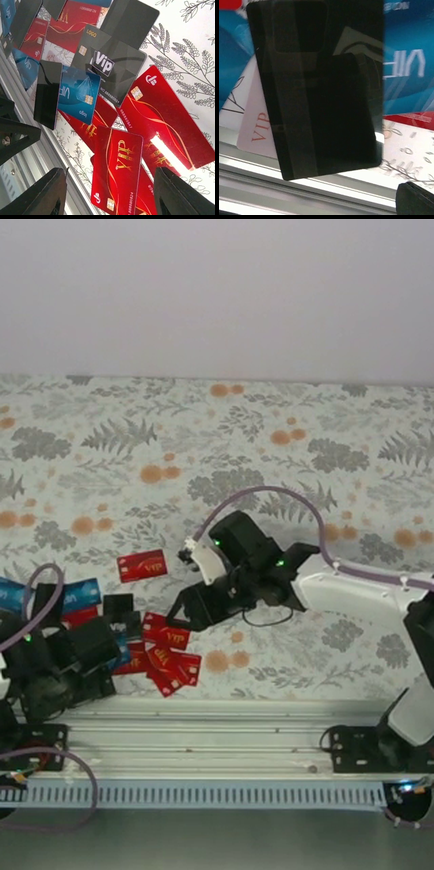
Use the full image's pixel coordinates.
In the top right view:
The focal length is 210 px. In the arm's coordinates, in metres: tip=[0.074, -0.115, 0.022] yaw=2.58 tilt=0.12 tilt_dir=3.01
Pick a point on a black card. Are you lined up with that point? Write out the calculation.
Black card: at (318, 88)
Going straight down, the gripper lands at: (301, 169)
Gap right in the picture: about 0.008 m
Gap up in the picture: about 0.043 m
Picture right, in the arm's axes = (cos(yaw), sin(yaw)) = (cos(2.58), sin(2.58)) = (-0.846, 0.533)
Picture up, in the arm's axes = (-sin(yaw), cos(yaw)) = (-0.533, -0.846)
Move = gap right * picture right + gap up * picture up = 0.008 * (-0.846, 0.533) + 0.043 * (-0.533, -0.846) = (-0.030, -0.032) m
Target = tip + move = (0.074, -0.115) + (-0.030, -0.032) = (0.044, -0.147) m
Distance to move = sqrt((-0.030)^2 + (-0.032)^2) = 0.044 m
Lined up (within 0.02 m)? 0.044 >= 0.02, so no
